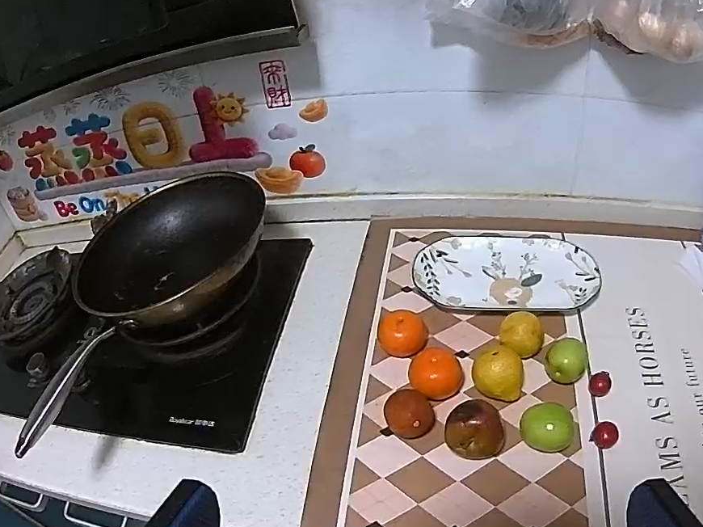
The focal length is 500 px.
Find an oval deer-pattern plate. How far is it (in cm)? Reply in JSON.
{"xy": [506, 272], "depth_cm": 74.0}
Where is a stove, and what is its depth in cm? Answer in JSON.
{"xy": [136, 371], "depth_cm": 65.0}
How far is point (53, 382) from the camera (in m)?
0.44
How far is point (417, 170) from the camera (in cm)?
79.7
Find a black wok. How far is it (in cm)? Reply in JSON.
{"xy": [173, 249], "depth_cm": 72.1}
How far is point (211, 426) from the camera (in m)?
0.59
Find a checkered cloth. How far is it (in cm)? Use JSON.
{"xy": [466, 516], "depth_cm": 50.6}
